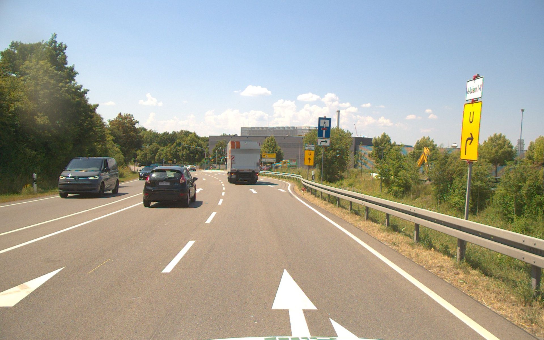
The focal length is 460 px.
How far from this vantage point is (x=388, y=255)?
8.11 meters

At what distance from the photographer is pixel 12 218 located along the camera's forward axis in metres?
13.3

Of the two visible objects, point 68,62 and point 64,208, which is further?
point 68,62

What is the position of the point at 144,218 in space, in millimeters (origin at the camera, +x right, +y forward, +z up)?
(-3846, 13340, -1424)

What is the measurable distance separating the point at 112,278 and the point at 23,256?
8.06 ft

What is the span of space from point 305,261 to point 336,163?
5529 centimetres

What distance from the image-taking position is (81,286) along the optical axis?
5874mm

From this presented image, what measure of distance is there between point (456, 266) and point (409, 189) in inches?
1417

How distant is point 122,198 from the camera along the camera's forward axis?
21.8 metres

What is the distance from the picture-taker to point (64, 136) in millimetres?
34040

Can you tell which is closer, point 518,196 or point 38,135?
point 518,196

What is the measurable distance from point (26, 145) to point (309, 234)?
25315mm

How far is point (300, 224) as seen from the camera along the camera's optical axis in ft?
40.3

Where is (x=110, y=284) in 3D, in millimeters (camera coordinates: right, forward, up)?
(-2169, 5999, -1471)

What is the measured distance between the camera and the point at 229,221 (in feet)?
41.7

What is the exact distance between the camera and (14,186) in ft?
80.8

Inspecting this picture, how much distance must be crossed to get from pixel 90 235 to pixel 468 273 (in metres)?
7.68

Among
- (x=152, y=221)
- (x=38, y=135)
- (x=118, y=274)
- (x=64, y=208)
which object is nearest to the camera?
(x=118, y=274)

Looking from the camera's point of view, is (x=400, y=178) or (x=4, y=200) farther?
(x=400, y=178)

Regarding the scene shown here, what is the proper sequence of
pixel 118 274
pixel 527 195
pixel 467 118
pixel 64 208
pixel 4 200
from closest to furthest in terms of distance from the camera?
1. pixel 118 274
2. pixel 467 118
3. pixel 64 208
4. pixel 4 200
5. pixel 527 195

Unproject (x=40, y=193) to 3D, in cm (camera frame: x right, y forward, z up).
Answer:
(-1223, 2368, -130)

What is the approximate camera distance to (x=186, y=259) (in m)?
7.57

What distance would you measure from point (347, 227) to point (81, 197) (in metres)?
15.4
